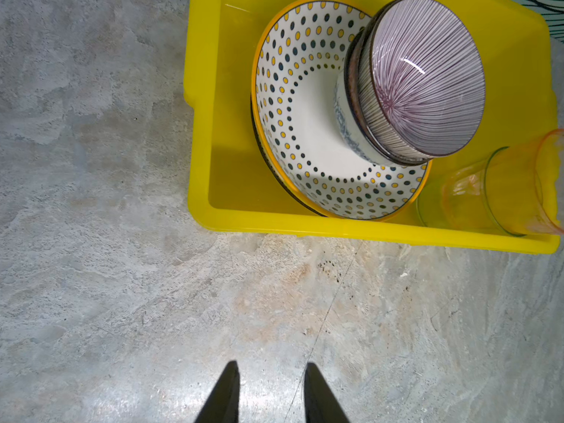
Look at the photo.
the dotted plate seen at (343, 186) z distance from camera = 0.256 meters
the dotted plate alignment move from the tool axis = 0.078 meters right, then 0.009 meters up
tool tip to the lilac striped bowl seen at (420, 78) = 0.263 meters
